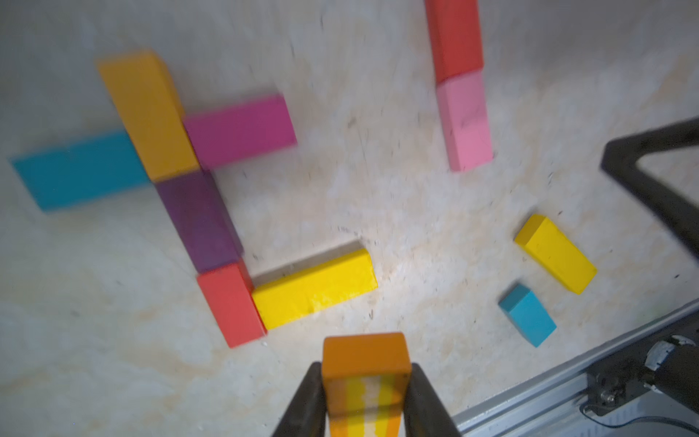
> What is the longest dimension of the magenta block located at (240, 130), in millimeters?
It's 59 millimeters long.
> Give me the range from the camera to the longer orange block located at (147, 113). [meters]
Looks like 0.136 meters.
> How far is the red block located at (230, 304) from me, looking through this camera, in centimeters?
I'd say 17.1 centimeters.
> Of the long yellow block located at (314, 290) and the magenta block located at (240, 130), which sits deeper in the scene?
The long yellow block is further.
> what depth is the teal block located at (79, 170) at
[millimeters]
Its depth is about 136 millimeters.
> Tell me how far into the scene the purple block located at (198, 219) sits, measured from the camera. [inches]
I'd say 6.1 inches.
